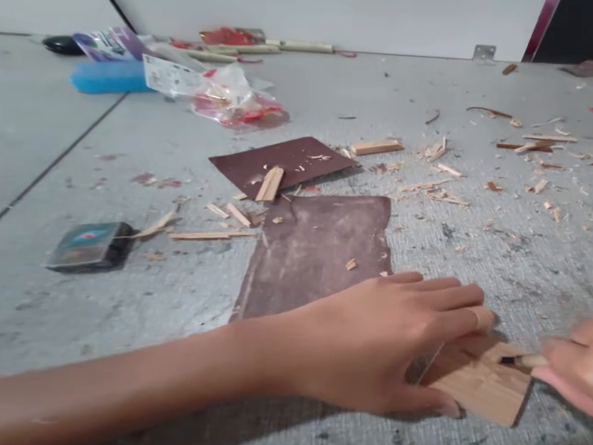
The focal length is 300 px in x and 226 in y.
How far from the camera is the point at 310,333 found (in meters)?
0.158

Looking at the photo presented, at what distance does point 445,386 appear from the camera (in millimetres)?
162

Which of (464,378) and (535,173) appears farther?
(535,173)

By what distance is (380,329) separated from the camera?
148 mm

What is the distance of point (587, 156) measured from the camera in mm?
346

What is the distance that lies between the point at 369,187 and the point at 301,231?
0.114 meters

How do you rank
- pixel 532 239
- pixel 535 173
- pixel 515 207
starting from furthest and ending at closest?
pixel 535 173, pixel 515 207, pixel 532 239

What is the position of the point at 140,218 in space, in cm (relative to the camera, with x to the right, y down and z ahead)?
(-14.0, 0.0, 38.5)

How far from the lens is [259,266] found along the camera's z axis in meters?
0.300

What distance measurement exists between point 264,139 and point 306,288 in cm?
31.0

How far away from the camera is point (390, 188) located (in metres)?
0.359

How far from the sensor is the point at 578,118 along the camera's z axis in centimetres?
42.8

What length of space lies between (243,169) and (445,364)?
36.5 cm

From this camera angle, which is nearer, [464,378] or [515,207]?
[464,378]

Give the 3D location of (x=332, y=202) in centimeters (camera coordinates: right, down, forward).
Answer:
(3.9, -3.0, 35.3)

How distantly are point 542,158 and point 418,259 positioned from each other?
12.08 inches

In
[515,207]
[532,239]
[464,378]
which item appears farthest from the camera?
[515,207]

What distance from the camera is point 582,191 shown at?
29.3 centimetres

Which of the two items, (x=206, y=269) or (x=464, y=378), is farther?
(x=206, y=269)

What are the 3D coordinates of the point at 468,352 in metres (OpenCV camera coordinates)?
(0.114, 0.123, 0.173)

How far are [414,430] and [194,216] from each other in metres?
0.326

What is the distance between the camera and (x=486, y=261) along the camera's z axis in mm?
247

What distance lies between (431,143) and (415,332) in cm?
39.1
